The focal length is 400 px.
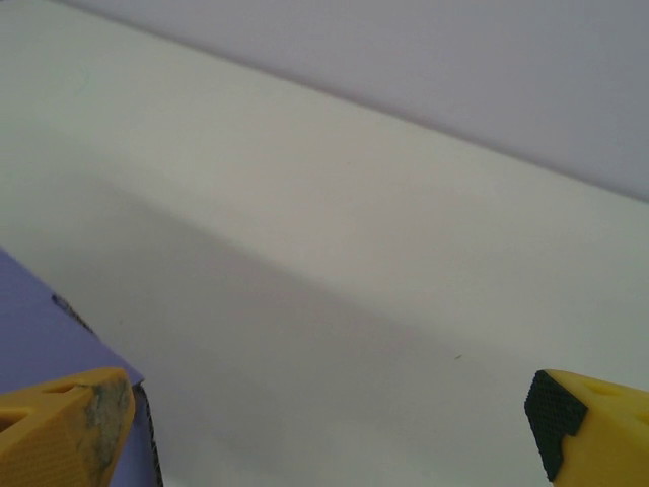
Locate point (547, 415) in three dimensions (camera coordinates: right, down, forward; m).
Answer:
(0.049, 0.038, 0.086)

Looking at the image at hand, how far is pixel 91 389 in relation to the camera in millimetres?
81

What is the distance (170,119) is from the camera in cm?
44.9

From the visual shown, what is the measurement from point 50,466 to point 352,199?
0.345 metres

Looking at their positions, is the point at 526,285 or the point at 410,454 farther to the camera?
the point at 526,285

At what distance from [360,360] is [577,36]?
351mm

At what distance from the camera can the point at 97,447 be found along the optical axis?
83 mm

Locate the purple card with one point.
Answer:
[41, 325]

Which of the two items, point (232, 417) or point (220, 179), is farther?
point (220, 179)

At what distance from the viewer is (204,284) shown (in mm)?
323

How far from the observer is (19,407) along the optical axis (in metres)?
0.073

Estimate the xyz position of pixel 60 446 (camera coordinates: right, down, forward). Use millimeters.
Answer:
(-49, 37, 72)

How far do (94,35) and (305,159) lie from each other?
386mm

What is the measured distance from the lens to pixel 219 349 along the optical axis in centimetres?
29.1

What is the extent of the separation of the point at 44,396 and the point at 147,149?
1.264 ft

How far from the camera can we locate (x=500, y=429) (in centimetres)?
27.3

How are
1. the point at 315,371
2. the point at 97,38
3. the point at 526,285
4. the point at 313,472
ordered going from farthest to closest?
the point at 97,38
the point at 526,285
the point at 315,371
the point at 313,472

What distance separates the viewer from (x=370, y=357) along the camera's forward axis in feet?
0.974
